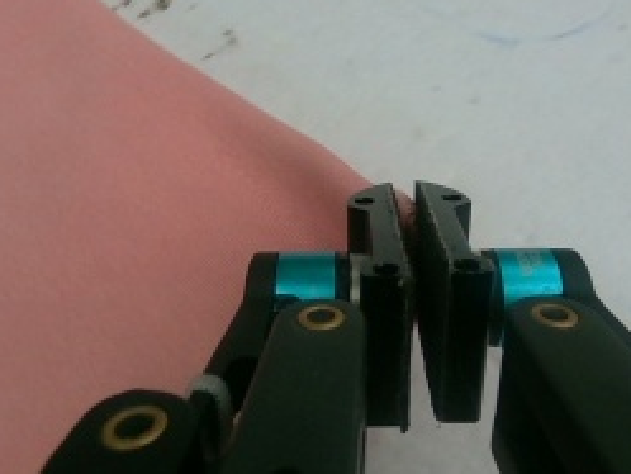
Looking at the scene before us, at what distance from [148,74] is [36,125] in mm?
36

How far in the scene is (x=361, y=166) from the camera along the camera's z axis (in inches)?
6.17

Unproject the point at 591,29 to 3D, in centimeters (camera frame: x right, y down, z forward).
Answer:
(9.2, -6.9, 17.7)

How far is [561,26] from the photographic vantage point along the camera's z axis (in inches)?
7.02

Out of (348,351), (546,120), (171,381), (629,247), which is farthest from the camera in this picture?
(546,120)

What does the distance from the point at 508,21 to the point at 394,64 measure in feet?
0.144

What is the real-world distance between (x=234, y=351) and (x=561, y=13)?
0.169 metres

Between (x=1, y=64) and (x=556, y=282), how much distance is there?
18.1 centimetres

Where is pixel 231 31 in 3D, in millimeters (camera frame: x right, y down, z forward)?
(-28, -69, 187)

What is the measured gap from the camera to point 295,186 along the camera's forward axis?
14.1 cm

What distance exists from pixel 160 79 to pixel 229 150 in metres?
0.042

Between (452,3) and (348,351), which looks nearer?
(348,351)

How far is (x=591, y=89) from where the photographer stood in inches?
6.46

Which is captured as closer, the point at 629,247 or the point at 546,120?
the point at 629,247

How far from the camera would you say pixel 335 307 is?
74 mm

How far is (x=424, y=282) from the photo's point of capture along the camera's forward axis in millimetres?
96

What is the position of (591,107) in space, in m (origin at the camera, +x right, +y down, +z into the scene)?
(0.083, -0.039, 0.161)

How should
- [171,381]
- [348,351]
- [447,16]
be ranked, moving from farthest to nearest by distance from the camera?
[447,16], [171,381], [348,351]

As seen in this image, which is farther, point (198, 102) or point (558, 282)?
point (198, 102)

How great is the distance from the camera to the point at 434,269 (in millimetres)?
89

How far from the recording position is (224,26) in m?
0.188

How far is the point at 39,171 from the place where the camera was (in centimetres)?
15.3

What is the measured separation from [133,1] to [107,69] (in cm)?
3.7
